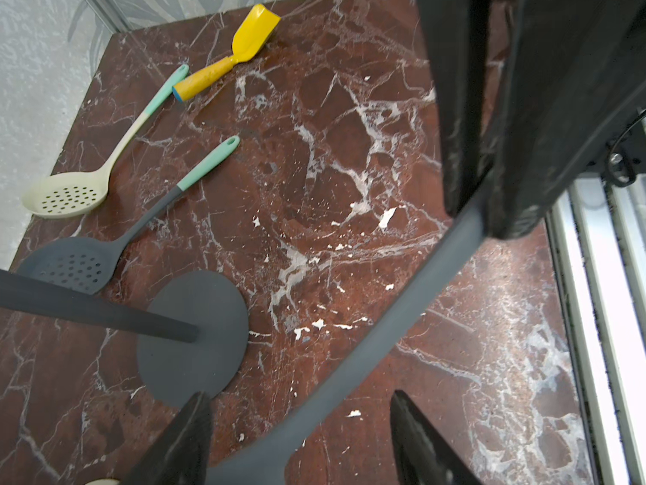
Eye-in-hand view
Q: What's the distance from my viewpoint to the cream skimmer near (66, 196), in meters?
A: 0.401
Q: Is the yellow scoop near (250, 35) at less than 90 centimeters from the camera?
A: yes
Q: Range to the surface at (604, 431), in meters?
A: 0.242
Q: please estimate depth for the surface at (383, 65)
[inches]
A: 16.2
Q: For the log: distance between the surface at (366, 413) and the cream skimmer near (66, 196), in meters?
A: 0.489
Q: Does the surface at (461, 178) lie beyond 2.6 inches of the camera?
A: yes
